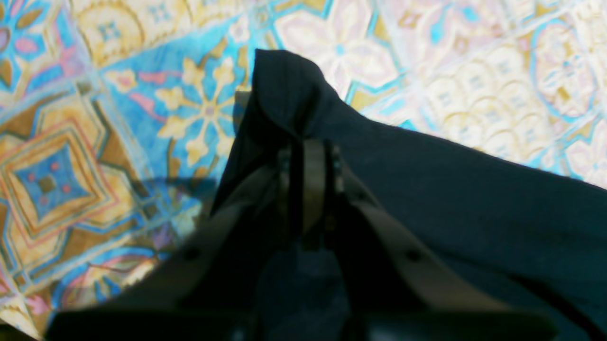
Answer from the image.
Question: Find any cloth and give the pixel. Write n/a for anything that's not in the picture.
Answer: (119, 142)

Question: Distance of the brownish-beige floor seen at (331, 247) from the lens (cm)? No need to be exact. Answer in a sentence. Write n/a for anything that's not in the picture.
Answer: n/a

